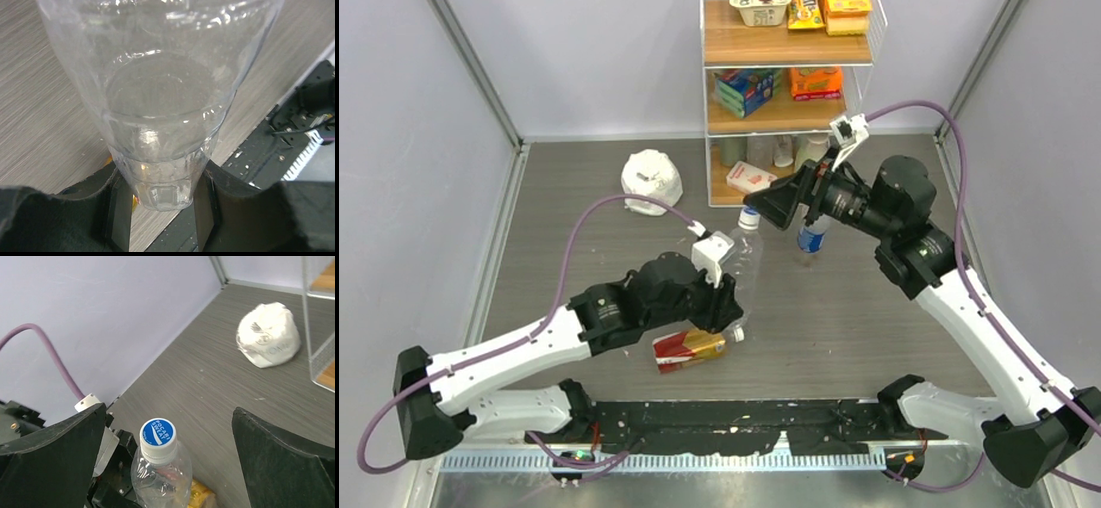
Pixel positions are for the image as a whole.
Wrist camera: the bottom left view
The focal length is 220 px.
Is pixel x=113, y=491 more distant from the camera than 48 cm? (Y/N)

N

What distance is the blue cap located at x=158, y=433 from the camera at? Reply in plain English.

Maybe 17.3 cm.

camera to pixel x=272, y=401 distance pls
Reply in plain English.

Depth: 49.3 cm.

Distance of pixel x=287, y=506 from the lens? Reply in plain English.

Somewhere near 7.7 cm.

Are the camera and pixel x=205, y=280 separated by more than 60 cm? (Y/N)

Y

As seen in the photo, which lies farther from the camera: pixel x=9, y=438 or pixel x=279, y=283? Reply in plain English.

Pixel x=279, y=283 is the farther one.

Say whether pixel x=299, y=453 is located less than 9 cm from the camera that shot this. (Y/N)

Y

